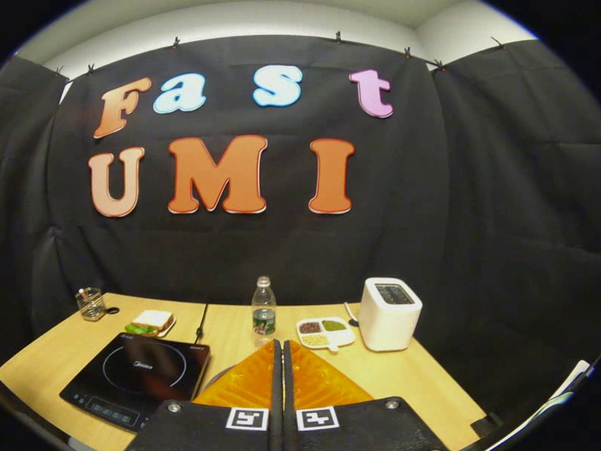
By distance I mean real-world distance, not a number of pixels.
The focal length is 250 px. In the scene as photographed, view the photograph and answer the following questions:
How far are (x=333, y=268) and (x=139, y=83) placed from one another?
117.8 centimetres

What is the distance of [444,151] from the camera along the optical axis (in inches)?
33.04

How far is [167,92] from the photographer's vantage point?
0.679 m

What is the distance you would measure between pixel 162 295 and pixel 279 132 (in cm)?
81.2

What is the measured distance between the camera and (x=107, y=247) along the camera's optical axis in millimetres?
724

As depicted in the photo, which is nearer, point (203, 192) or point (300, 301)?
point (203, 192)

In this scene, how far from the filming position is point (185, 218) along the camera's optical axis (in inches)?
29.74

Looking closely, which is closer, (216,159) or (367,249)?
(216,159)

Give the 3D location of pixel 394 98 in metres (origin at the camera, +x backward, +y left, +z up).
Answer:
(-0.810, -0.402, 0.600)

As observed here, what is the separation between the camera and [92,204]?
0.693 m

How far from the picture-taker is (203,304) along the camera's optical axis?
0.727 meters

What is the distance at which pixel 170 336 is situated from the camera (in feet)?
1.659

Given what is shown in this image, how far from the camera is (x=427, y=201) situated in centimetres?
85.7

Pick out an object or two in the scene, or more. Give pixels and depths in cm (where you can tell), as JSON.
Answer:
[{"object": "glass cup", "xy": [91, 304]}, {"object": "black cord", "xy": [199, 329]}, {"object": "black induction cooktop", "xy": [137, 378], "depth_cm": 26.8}, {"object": "plate", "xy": [170, 327], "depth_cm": 54.5}, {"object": "wooden table", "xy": [38, 367]}, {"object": "water bottle", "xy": [262, 311]}]

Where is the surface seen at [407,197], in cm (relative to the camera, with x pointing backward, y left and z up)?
(-85.3, -41.1, 12.4)

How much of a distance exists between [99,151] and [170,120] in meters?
0.347

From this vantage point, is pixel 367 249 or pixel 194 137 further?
pixel 367 249

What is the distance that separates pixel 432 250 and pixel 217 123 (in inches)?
38.51
